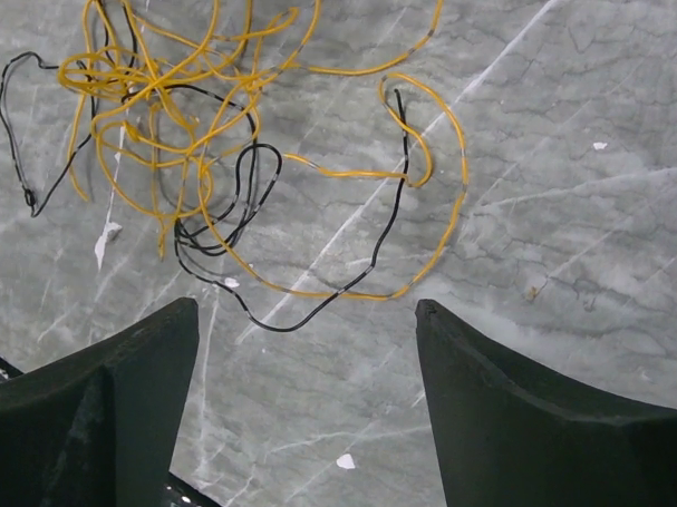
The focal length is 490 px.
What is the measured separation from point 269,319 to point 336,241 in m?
0.055

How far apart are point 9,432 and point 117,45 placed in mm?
232

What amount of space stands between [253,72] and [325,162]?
0.173 ft

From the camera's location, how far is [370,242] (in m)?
0.215

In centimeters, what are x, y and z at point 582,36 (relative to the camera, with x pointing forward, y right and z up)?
(17.1, 8.6, 7.7)

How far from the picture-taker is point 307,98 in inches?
8.31

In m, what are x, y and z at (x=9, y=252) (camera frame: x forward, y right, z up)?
(0.300, -0.210, 0.001)

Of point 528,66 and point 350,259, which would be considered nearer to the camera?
point 528,66

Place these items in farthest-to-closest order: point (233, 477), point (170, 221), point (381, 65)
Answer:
point (233, 477) > point (170, 221) > point (381, 65)

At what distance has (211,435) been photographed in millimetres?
271

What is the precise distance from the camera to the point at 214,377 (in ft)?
0.857

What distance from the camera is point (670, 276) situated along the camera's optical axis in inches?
6.99

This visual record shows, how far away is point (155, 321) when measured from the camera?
119 mm

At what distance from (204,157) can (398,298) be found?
0.379 ft

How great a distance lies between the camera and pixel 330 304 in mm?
228

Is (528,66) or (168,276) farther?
(168,276)

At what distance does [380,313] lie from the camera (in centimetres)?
22.0

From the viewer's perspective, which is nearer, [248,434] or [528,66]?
[528,66]

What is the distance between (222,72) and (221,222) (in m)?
0.071

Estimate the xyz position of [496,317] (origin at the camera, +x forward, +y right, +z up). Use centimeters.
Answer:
(20.2, 6.5, -2.6)

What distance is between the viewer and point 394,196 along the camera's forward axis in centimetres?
20.7

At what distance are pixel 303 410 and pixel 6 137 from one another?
0.780ft

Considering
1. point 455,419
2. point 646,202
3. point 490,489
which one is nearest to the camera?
point 490,489
